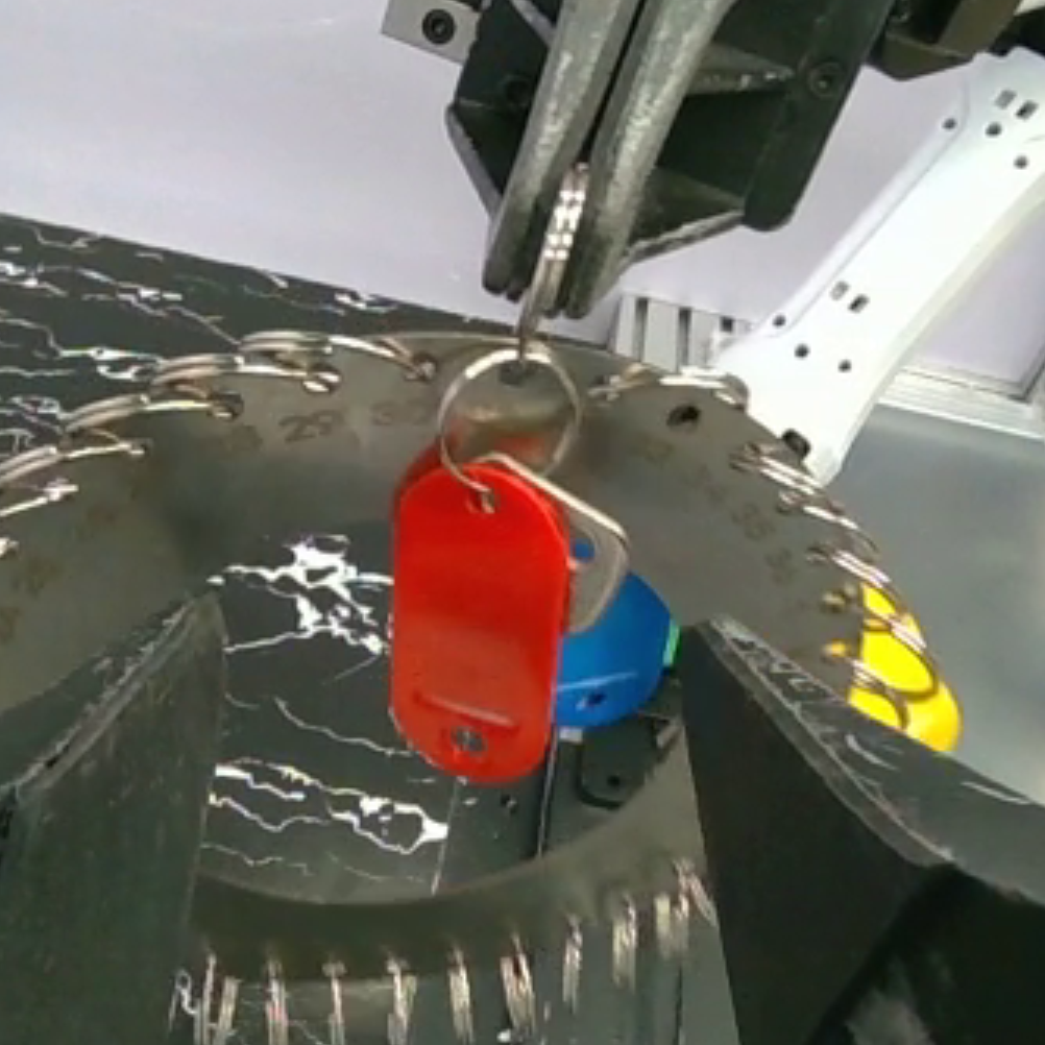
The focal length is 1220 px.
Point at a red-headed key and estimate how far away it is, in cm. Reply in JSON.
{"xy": [480, 545], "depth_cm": 14.7}
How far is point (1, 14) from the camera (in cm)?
76.3
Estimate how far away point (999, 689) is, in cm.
62.3
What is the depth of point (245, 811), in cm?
50.9
